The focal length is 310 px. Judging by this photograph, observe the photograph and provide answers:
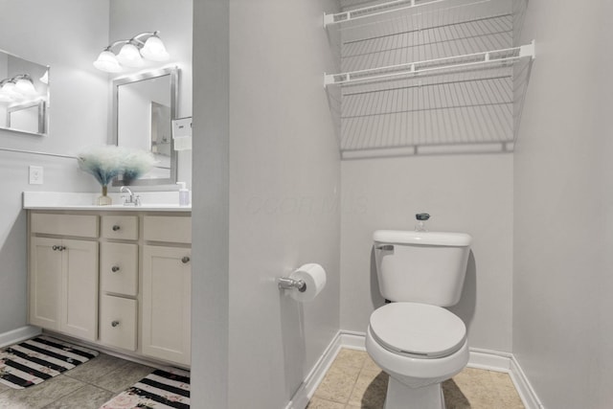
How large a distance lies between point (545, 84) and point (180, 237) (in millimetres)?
1643

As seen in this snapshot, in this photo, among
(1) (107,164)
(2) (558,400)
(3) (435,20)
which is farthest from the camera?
(1) (107,164)

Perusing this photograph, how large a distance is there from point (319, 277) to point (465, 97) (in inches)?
50.4

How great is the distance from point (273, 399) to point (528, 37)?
184 cm

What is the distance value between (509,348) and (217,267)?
1623mm

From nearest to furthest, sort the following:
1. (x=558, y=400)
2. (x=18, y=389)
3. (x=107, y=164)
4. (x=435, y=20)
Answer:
(x=558, y=400) < (x=18, y=389) < (x=435, y=20) < (x=107, y=164)

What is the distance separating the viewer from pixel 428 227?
68.2 inches

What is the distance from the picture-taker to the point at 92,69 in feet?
7.56

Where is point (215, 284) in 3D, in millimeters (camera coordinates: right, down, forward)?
(-249, 219, 844)

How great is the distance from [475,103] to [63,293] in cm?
251

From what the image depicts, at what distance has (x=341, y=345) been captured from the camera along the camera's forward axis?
1891 mm

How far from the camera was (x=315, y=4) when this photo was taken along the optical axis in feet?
4.97

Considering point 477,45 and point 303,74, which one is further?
point 477,45

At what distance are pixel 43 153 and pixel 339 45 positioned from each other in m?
2.03

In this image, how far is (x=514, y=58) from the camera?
4.57 feet

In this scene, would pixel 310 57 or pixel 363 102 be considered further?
pixel 363 102

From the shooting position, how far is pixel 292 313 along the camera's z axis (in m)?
1.25

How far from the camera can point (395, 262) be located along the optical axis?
154 cm

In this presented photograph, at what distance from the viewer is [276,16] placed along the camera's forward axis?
1.11 m

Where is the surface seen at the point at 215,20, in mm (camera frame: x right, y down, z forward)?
(-243, -494, 835)

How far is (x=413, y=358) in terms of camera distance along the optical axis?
1013 millimetres

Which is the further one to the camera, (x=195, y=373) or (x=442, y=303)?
(x=442, y=303)

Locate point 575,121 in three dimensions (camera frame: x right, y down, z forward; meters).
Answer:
(0.85, -0.26, 0.98)
